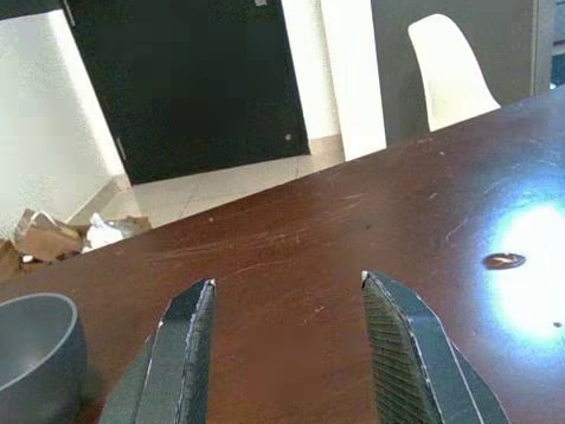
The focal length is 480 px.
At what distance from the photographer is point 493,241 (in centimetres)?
37.6

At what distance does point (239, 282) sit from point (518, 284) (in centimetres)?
20.4

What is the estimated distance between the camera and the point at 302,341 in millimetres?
317

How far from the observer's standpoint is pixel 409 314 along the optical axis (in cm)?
9.1

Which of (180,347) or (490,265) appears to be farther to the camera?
(490,265)

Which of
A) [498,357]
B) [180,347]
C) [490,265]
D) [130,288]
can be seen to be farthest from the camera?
[130,288]

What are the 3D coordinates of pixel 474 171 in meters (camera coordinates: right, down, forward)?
(0.189, -0.041, 0.493)

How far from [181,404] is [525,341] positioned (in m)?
0.262

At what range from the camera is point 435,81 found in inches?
43.26

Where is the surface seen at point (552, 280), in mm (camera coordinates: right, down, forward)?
(173, 44, 321)

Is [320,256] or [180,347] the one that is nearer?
[180,347]

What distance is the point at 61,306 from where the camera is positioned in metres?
0.302

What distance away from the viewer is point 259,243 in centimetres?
45.0

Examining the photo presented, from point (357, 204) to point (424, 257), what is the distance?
0.395 ft

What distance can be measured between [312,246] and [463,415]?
1.167 ft

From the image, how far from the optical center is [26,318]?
1.024 ft

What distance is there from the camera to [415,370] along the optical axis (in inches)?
3.16

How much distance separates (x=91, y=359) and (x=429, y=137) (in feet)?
1.496

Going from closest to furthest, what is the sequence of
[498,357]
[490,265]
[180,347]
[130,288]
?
1. [180,347]
2. [498,357]
3. [490,265]
4. [130,288]

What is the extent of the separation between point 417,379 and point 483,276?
285mm

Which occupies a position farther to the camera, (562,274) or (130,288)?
(130,288)

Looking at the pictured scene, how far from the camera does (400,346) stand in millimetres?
88

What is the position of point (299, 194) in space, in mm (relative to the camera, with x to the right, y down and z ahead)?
(16, -19, 529)
